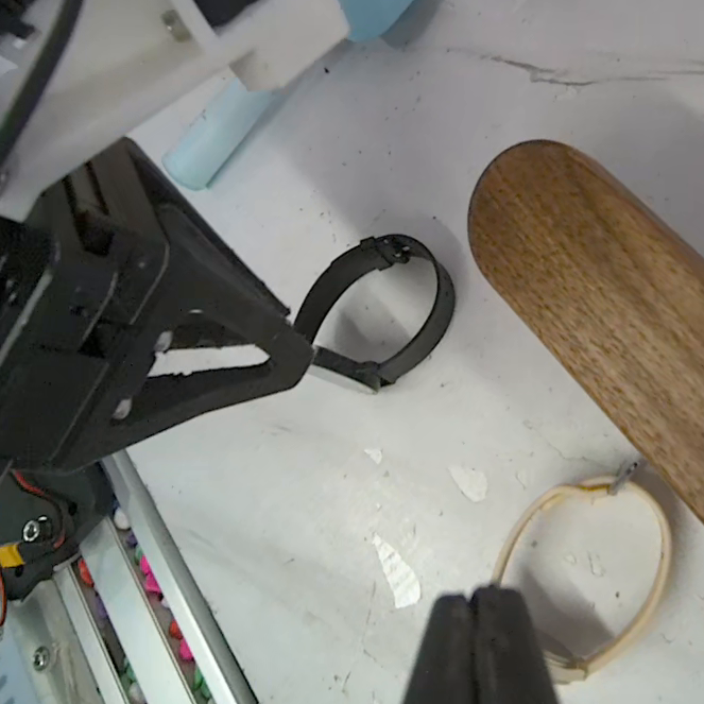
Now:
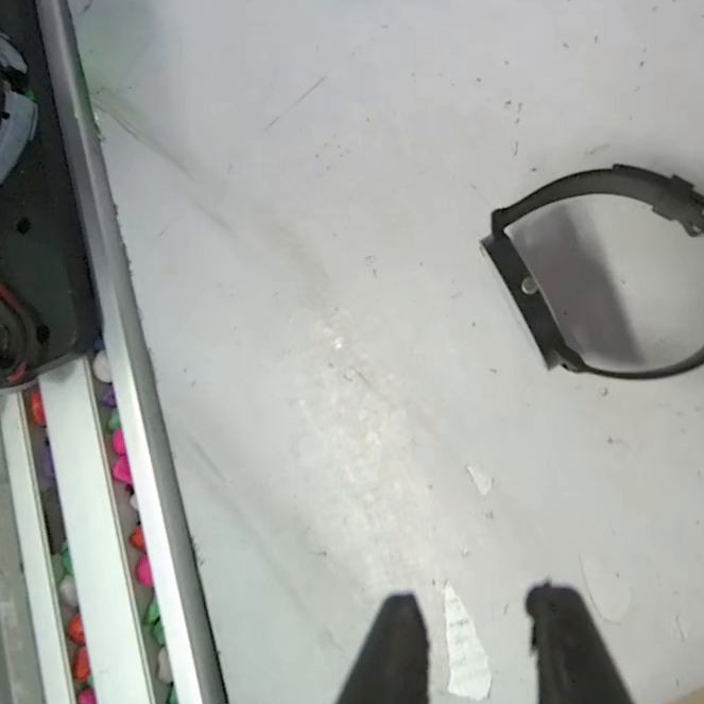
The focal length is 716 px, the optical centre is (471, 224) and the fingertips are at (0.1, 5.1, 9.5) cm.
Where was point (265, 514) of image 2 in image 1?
[248, 554]
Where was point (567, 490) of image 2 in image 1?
[426, 430]
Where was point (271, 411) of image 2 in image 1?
[233, 482]
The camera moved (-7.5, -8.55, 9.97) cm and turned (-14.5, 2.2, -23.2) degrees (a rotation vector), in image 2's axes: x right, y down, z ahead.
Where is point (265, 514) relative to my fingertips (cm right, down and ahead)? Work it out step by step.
Match in image 1: (248, 554)
Lens distortion: small
With the camera's turn undone = (248, 554) rotated by (14.5, -2.2, 23.2) degrees = (161, 250)
Disparity in y = 250 − 514 = -264 px
Pixels from centre = 250 − 224 = 26 px
Depth = (focal length × move down − pixels from centre × move ahead) / disparity = (716 × (-8.55) − 26 × 9.97) / (-264) = (-6121.8 − 259.22) / (-264) = -6381.02 / (-264) = 24.2 cm
Right of the camera ≈ -7.0 cm
Down from the camera ≈ 9.2 cm
From the fingertips = (right, down, depth) − fingertips = (-7.0, 9.2, 24.2) − (0.1, 5.1, 9.5) = (-7.1, 4.1, 14.7) cm
Is that point where the fingertips would close? no
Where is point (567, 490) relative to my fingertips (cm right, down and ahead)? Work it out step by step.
Match in image 1: (426, 430)
Lens distortion: small
With the camera's turn undone = (426, 430) rotated by (14.5, -2.2, 23.2) degrees = (361, 210)
Disparity in y = 210 − 490 = -280 px
Pixels from centre = 210 − 224 = -14 px
Depth = (focal length × move down − pixels from centre × move ahead) / disparity = (716 × (-8.55) − (-14) × 9.97) / (-280) = (-6121.8 − (-139.58)) / (-280) = -5982.22 / (-280) = 21.4 cm
Right of the camera ≈ 2.9 cm
Down from the camera ≈ 7.4 cm
From the fingertips = (right, down, depth) − fingertips = (2.9, 7.4, 21.4) − (0.1, 5.1, 9.5) = (2.8, 2.3, 11.9) cm
Is that point where the fingertips would close? no
